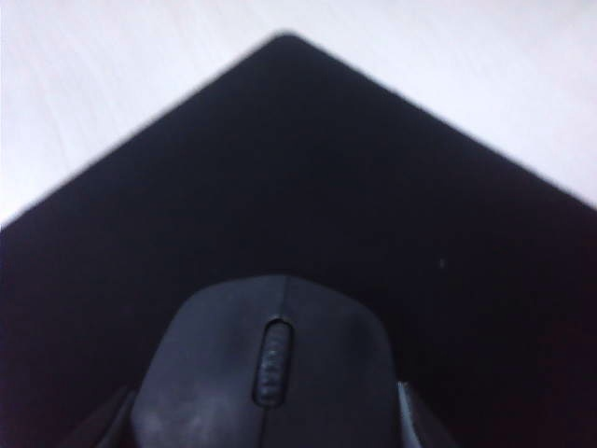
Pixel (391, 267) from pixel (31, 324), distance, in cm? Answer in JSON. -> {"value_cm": 11.9}
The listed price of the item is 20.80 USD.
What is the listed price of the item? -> The listed price of the item is 20.80 USD.
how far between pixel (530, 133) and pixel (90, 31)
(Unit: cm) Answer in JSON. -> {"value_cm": 21.4}
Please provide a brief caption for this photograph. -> Computer mouse on a black pad
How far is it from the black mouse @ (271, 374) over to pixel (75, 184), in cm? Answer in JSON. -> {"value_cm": 12.4}
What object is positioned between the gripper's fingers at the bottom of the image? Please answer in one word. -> Mouse
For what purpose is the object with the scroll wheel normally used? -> Controlling a computer's on-screen pointer
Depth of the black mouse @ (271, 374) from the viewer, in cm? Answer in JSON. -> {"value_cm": 8.7}
